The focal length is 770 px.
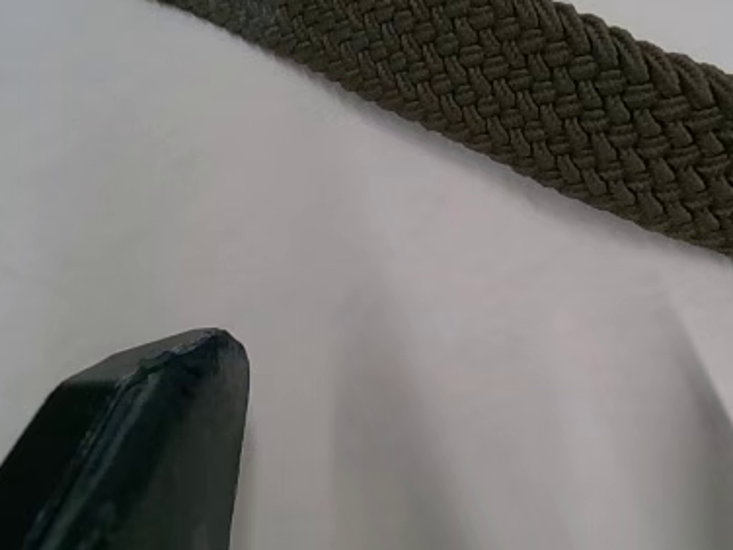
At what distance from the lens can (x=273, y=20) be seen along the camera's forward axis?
0.160 m

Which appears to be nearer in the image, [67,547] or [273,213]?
[67,547]

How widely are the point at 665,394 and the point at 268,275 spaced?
2.79 inches

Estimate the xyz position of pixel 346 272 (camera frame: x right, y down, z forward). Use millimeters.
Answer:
(-3, -1, 137)

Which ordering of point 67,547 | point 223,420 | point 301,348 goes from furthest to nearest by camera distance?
point 301,348
point 223,420
point 67,547

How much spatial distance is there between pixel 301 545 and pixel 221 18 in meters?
0.110

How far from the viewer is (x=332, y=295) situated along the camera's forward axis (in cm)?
13.5

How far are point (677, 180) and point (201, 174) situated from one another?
89 mm

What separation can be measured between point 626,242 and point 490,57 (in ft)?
0.138

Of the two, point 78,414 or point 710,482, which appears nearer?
point 78,414

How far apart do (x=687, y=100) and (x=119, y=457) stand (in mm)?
105

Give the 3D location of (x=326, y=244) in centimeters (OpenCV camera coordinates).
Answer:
(-0.7, -0.6, 14.1)

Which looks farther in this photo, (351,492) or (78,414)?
(351,492)

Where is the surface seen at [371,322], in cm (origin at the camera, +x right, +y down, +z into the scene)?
(0.1, 0.8, 13.1)

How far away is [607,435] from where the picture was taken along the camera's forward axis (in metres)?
0.115

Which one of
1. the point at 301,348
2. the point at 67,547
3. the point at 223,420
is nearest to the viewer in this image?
the point at 67,547

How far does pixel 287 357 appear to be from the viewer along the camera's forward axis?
13.0 cm

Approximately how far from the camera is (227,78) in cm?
16.6

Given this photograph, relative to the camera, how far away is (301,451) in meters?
0.122

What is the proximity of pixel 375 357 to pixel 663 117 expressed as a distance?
0.210 ft

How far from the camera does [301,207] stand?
14.6 centimetres

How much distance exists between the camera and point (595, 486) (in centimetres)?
11.1

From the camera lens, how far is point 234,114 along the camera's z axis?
161 millimetres
